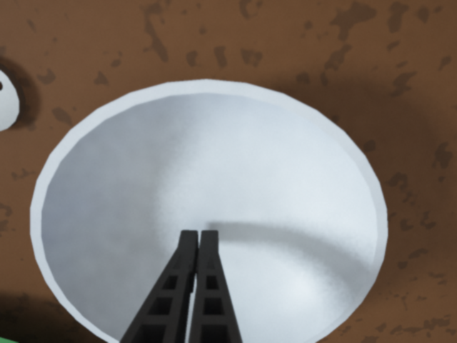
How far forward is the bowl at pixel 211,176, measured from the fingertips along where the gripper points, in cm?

0.6 centimetres

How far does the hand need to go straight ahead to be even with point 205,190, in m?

0.006 metres

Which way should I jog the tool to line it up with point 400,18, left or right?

right

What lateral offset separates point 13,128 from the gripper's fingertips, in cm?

left 6.2 centimetres

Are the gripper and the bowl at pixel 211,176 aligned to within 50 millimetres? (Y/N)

Y

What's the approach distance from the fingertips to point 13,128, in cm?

1.0 centimetres

